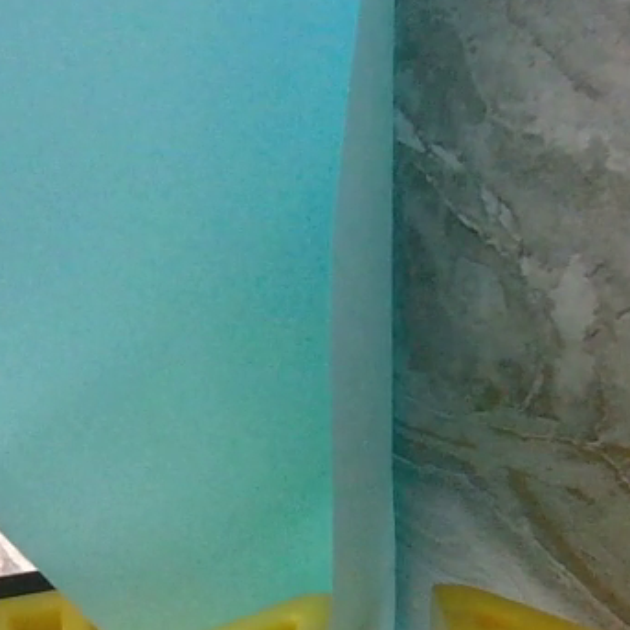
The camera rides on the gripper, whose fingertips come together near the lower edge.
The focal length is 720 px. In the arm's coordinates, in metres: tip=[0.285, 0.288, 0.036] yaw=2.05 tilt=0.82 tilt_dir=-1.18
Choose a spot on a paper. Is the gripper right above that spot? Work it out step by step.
Paper: at (76, 250)
Going straight down, the gripper lands at: (487, 553)
Error right in the picture: about -0.043 m
Error up in the picture: about 0.046 m
Picture right, in the arm's axes = (cos(yaw), sin(yaw)) = (cos(2.05), sin(2.05)) = (-0.461, 0.887)
Picture up, in the arm's axes = (-sin(yaw), cos(yaw)) = (-0.887, -0.461)
Move = error right * picture right + error up * picture up = -0.043 * (-0.461, 0.887) + 0.046 * (-0.887, -0.461) = (-0.021, -0.059) m
Target = tip + move = (0.285, 0.288) + (-0.021, -0.059) = (0.264, 0.229) m
Length of the move = sqrt((-0.021)^2 + (-0.059)^2) = 0.063 m
Lined up (within 0.02 m)? 0.063 >= 0.02, so no
